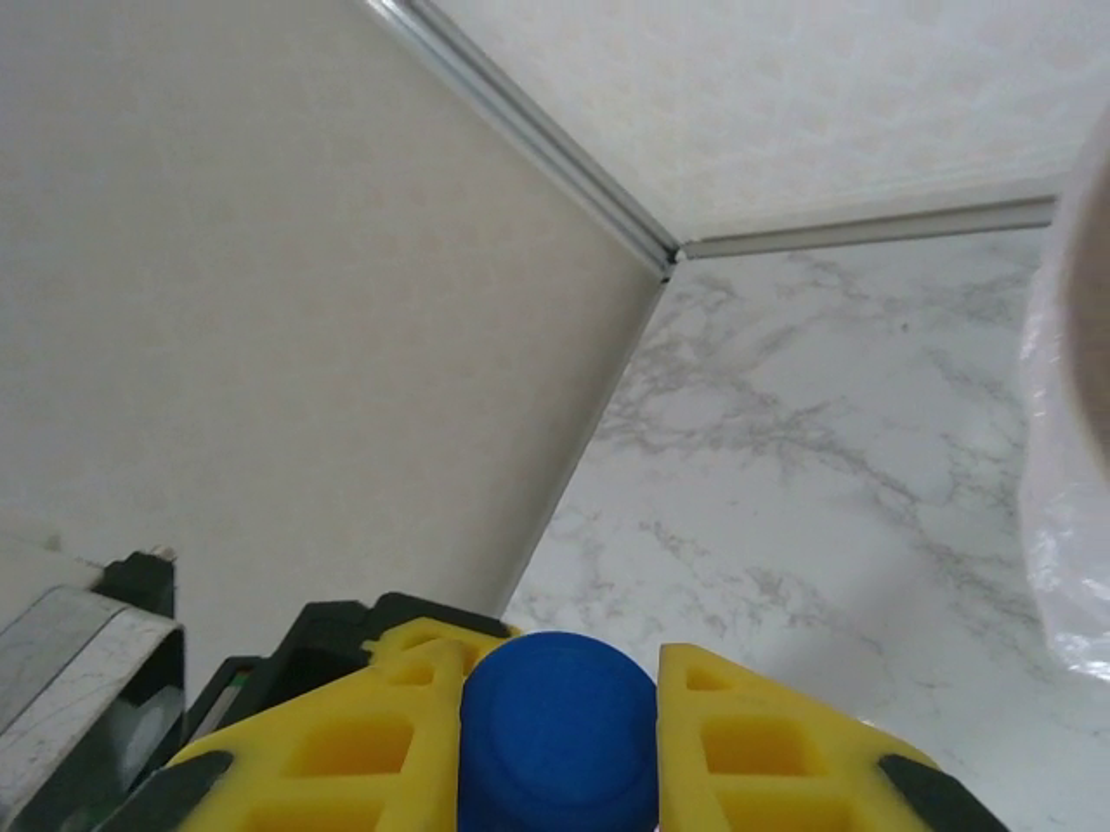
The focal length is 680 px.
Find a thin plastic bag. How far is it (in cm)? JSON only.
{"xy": [1065, 484], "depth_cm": 16.4}
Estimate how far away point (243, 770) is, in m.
0.060
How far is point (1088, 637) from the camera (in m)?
0.158
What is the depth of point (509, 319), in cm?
82.6
